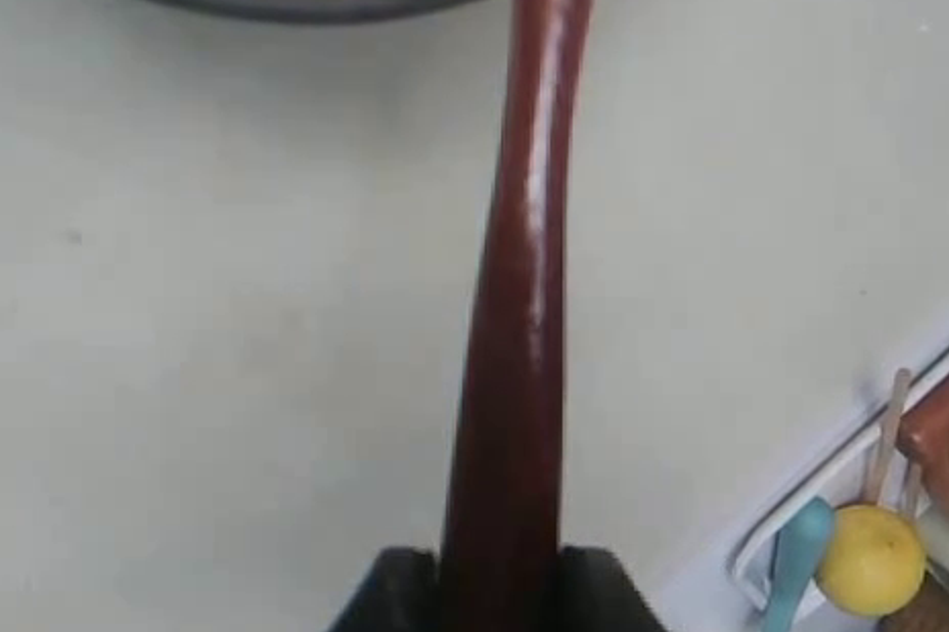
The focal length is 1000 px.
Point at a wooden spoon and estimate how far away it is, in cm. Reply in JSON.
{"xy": [504, 487], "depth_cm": 10.8}
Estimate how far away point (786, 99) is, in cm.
29.6
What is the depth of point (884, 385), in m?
0.489
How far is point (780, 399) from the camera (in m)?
0.436
